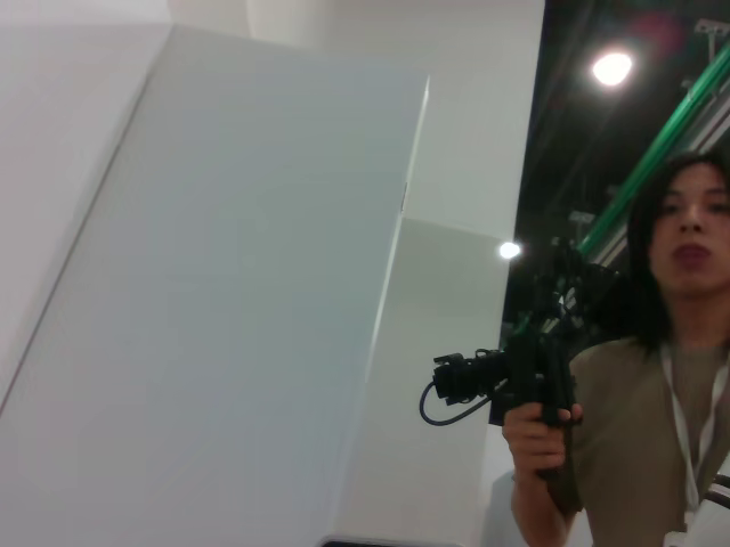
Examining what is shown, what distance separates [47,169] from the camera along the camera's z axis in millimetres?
761

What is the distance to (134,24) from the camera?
2.957 ft

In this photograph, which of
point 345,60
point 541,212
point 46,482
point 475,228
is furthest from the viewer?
point 541,212

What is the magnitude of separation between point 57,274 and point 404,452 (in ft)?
3.826

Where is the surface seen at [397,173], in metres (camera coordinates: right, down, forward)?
(0.054, -0.138, 0.931)

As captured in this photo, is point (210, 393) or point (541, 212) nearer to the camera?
point (210, 393)

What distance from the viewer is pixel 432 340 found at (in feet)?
6.262

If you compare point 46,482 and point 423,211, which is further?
point 423,211

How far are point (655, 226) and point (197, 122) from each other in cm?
66.0

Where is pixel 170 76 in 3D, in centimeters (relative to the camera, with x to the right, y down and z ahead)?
(-25.9, -27.7, 96.8)

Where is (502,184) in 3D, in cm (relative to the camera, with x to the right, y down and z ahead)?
(44.1, -28.3, 211.9)

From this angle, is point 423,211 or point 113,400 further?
point 423,211

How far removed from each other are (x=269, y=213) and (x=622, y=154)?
131.79 inches

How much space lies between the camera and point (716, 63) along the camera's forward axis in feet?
8.824

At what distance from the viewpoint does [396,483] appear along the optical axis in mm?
1754

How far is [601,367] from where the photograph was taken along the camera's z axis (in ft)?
3.284

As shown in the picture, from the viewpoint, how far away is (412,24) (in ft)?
7.683

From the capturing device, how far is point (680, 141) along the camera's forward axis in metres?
2.895

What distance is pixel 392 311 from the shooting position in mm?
1934

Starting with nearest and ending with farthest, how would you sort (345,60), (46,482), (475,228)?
(46,482), (345,60), (475,228)

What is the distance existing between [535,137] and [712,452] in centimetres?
331.3

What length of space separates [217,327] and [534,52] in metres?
1.872

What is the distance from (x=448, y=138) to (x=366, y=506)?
112.8 cm
